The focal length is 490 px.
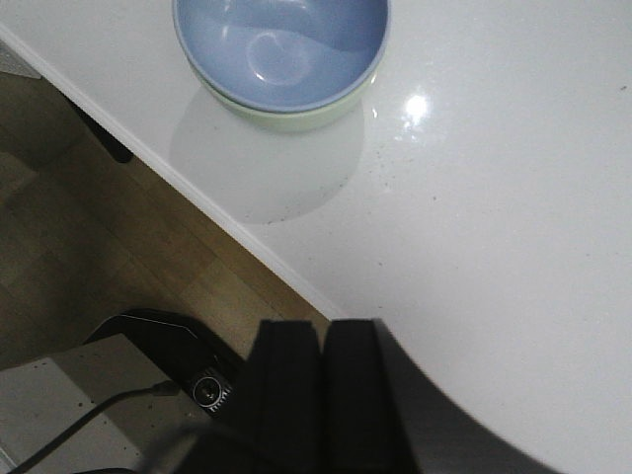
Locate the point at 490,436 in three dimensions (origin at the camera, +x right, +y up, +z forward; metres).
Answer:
(0.027, -0.032, 0.074)

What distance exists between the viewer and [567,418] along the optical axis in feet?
0.960

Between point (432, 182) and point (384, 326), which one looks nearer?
point (384, 326)

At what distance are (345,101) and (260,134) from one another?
84 millimetres

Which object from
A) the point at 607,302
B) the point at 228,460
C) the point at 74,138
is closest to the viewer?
the point at 228,460

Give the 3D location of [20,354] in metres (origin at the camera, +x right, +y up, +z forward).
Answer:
(-0.743, -0.326, 1.245)

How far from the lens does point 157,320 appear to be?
114.2 cm

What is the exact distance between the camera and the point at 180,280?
1278mm

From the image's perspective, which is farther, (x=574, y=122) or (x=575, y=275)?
(x=574, y=122)

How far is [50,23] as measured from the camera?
0.396 meters

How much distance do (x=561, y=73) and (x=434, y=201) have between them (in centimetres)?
14.2

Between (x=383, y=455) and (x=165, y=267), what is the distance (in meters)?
1.282

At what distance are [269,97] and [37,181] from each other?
1280 mm

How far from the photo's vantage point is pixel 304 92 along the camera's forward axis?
0.352 m

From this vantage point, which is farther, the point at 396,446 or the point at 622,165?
the point at 622,165

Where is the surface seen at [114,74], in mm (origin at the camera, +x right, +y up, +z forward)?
(-154, 117, 379)

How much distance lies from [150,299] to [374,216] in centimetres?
106.1

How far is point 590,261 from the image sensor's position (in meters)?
0.321

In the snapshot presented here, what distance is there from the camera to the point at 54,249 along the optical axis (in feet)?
4.351

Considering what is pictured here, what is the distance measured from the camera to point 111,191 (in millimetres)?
1366

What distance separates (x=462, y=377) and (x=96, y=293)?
1.185 meters

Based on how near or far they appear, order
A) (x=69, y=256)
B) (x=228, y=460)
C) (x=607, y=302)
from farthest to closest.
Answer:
(x=69, y=256), (x=607, y=302), (x=228, y=460)

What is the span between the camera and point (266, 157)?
353 millimetres
